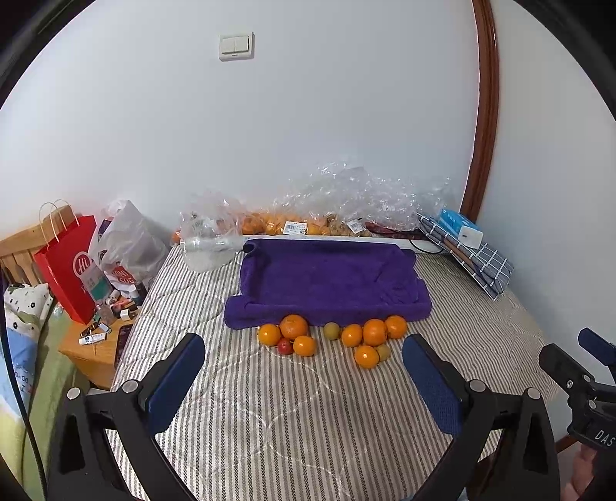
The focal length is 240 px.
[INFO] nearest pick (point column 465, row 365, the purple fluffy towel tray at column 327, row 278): point column 465, row 365
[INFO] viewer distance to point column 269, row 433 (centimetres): 23
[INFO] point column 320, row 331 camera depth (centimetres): 37
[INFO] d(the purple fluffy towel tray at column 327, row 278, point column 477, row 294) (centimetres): 37
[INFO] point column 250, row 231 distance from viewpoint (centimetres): 58
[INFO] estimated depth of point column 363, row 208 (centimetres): 61
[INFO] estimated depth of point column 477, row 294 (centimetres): 45
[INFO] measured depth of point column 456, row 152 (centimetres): 61
